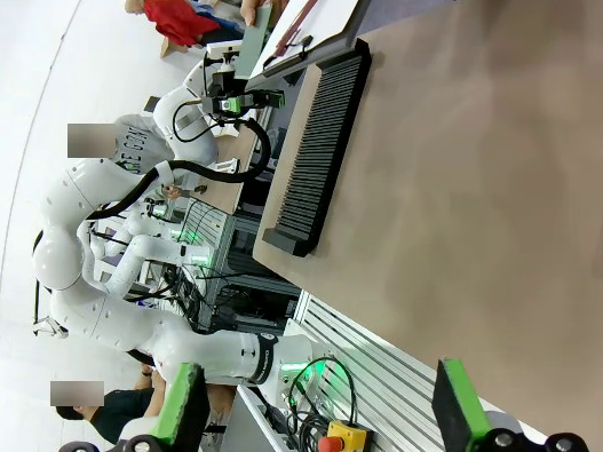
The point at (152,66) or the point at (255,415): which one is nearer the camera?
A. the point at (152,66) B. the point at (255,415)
B. the point at (255,415)
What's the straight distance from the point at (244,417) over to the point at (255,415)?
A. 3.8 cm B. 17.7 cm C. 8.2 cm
C. 8.2 cm
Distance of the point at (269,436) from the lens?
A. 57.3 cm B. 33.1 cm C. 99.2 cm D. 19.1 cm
C. 99.2 cm
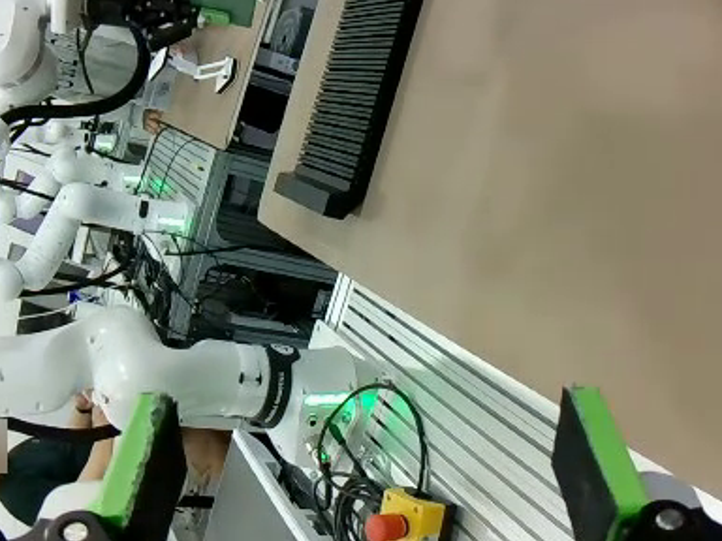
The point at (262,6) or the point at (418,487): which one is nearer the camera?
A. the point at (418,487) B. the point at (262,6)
A. the point at (418,487)
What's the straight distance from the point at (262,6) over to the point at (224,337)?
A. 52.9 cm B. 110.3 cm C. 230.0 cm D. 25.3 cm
B. 110.3 cm
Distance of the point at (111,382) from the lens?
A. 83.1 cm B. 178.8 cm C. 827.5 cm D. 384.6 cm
A. 83.1 cm
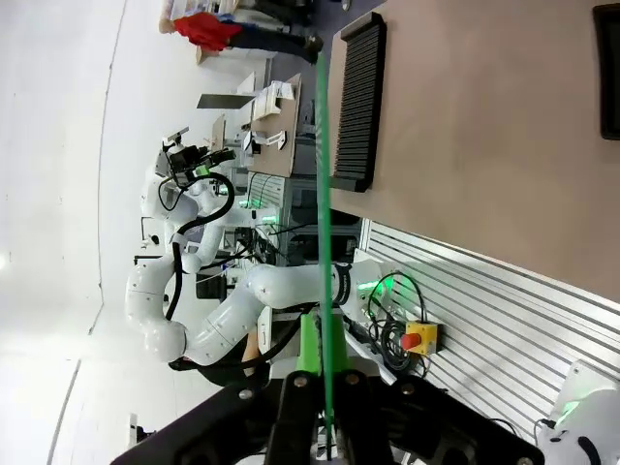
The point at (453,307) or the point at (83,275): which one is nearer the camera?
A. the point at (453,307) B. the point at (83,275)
A. the point at (453,307)
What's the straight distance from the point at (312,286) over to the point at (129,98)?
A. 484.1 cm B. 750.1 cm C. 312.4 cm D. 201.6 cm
A. 484.1 cm
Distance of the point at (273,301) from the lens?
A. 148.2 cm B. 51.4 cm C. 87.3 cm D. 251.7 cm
C. 87.3 cm
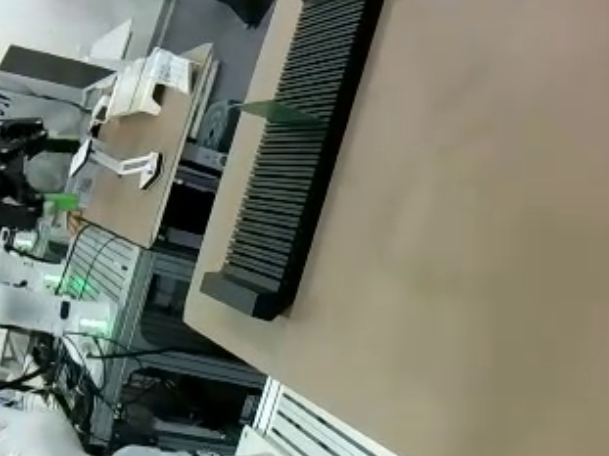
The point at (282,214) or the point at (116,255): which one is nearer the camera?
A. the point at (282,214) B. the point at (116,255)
A. the point at (282,214)
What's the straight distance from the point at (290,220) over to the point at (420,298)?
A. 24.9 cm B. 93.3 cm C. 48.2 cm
A. 24.9 cm
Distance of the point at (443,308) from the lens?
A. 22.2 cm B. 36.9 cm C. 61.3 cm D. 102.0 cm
C. 61.3 cm
